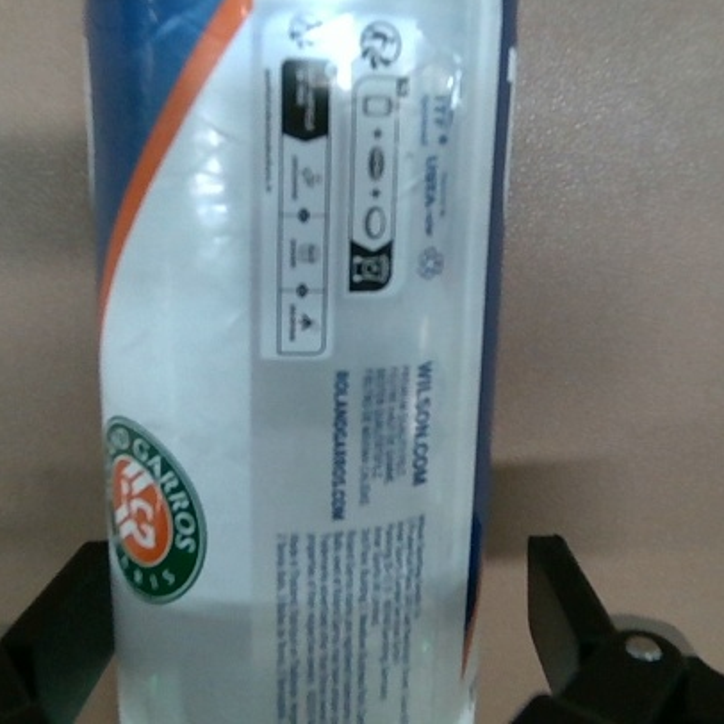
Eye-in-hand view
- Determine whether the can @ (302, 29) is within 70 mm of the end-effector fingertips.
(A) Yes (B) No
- (B) No
